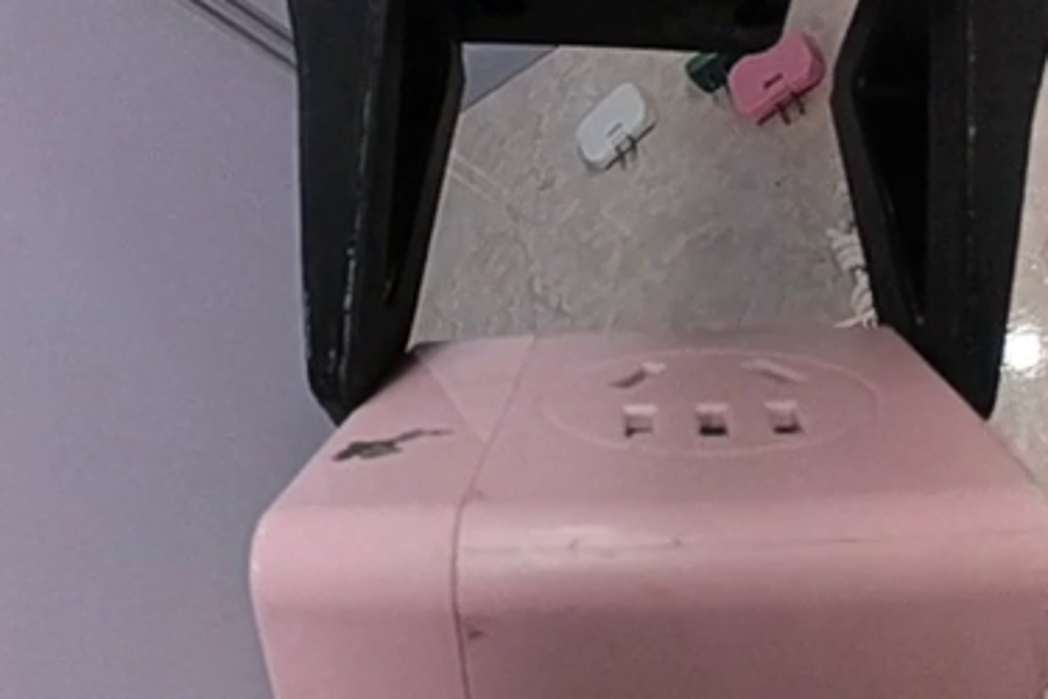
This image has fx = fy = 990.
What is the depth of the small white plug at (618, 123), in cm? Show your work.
Actual span ≈ 6.9 cm
Edges: (583, 160), (644, 98)
Apparent span = √((644 - 583)² + (160 - 98)²) = 87 px
Distance = focal length · actual span / apparent span = 990 · 6.9 / 87 = 78.5 cm
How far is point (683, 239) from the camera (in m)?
0.673
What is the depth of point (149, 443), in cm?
73.3
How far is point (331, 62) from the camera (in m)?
0.094
